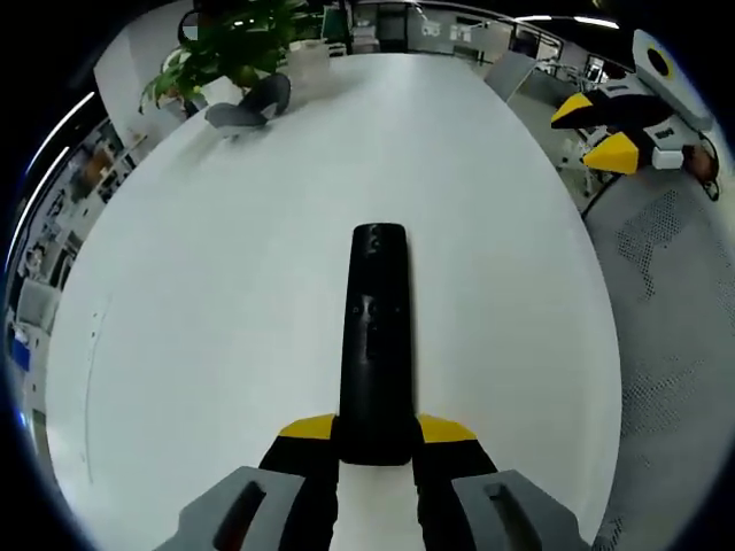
Depth-wise, of the remote control @ <377, 344> and the spot at <405, 253>, the nearer is the remote control @ <377, 344>.
Checking the spot at <326, 375> against the spot at <360, 408>, the farther from the camera turns out to be the spot at <326, 375>.
In the depth comparison of the spot at <423, 144> and the spot at <210, 390>, the closer one is the spot at <210, 390>.
When the spot at <267, 330> and the spot at <485, 426> are compared by distance to the camera, the closer is the spot at <485, 426>.
